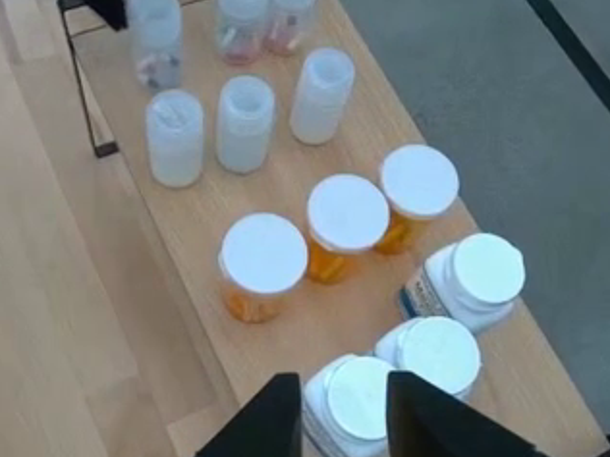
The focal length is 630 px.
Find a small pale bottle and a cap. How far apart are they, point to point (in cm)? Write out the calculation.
Small pale bottle: pixel (327, 74), depth ≈ 38.7 cm
Cap: pixel (417, 170), depth ≈ 35.8 cm
Difference in the image plane ≈ 8.2 cm
Depth difference = 38.7 - 35.8 = 2.9 cm
Distance = sqrt(difference in the image plane^2 + depth difference^2) = sqrt(8.2^2 + 2.9^2) = 8.7 cm
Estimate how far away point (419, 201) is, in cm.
35.0
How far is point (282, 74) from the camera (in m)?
0.445
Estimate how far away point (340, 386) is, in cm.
28.9
